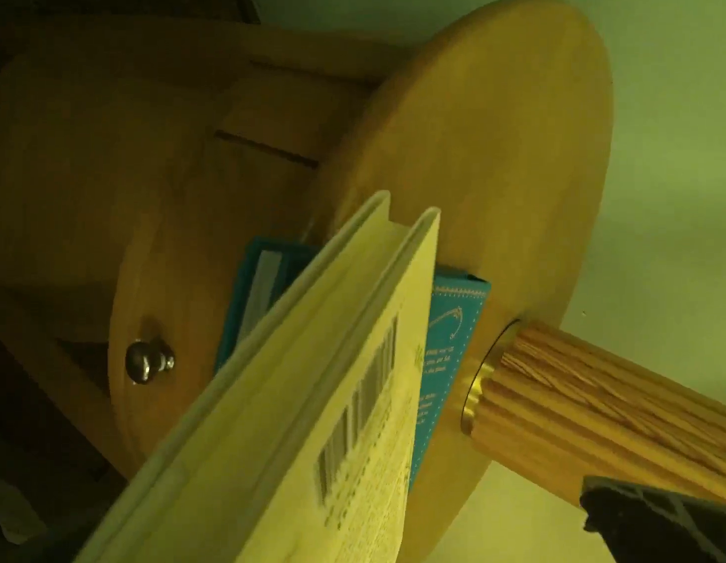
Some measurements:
Please report the distance between the lens and pixel (710, 43).
=> About 40.3cm.
What's the distance from my viewpoint to pixel (504, 471)?
=> About 108.5cm.
Taking pixel (299, 158) as the closer one, how much farther is pixel (522, 263)?
=> About 12.6cm.
Distance of pixel (223, 61) from the lens?
=> About 29.3cm.
Distance between pixel (504, 471) and pixel (602, 551) please
=> About 28.4cm.
Can you tell how far pixel (602, 551) is from the camera?
=> About 92.6cm.
Give me the range from the camera to pixel (391, 47).
=> About 23.9cm.
